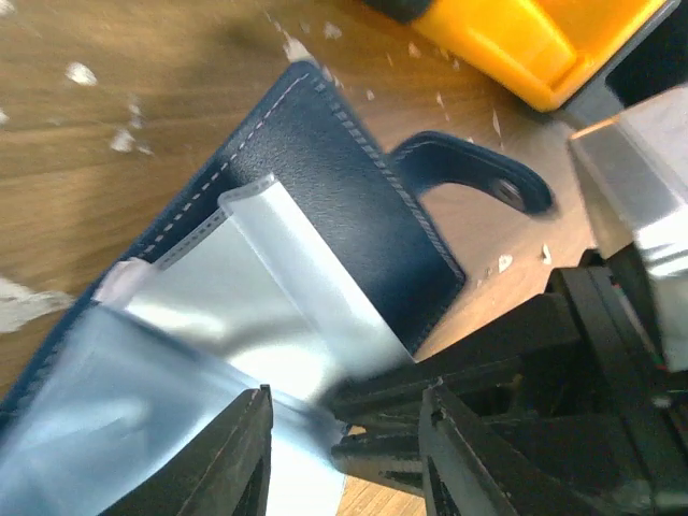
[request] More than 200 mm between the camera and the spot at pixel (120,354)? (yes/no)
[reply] No
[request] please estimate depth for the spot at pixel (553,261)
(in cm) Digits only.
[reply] 30.7
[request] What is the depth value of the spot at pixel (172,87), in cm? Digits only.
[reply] 10.9
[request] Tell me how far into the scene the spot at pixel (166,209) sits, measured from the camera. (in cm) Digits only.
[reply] 10.8
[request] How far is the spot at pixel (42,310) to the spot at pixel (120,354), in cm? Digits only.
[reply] 1.9
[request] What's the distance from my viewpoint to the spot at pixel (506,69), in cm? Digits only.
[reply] 17.3
